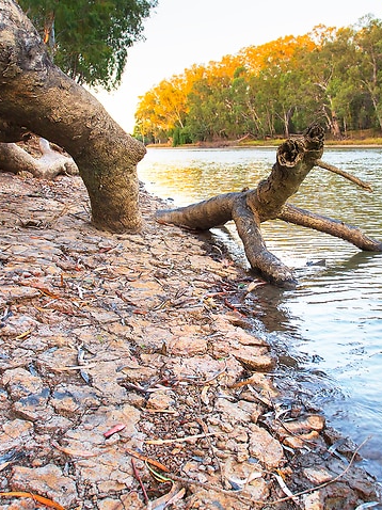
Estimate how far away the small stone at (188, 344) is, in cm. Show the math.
Endpoints: (164, 345), (208, 347)
True size ≈ 29.8 cm
Size in pixels = √((208 − 164)² + (347 − 345)²) = 44 px
Focal length ≈ 540 px
Distance from the camera = focal length × true size / size in pixels = 540 × 29.8 / 44 = 365.7 cm
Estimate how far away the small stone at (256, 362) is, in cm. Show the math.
Endpoints: (232, 355), (275, 361)
True size ≈ 30.1 cm
Size in pixels = √((275 − 232)² + (361 − 355)²) = 43 px
Distance from the camera = focal length × true size / size in pixels = 540 × 30.1 / 43 = 378.0 cm
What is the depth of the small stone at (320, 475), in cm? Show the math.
Endpoints: (304, 477), (332, 473)
True size ≈ 13.3 cm
Size in pixels = √((332 − 304)² + (477 − 473)²) = 28 px
Distance from the camera = focal length × true size / size in pixels = 540 × 13.3 / 28 = 256.5 cm
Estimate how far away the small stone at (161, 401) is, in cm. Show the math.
Endpoints: (146, 401), (174, 401)
True size ≈ 14.5 cm
Size in pixels = 174 − 146 = 28 px
Distance from the camera = focal length × true size / size in pixels = 540 × 14.5 / 28 = 279.6 cm
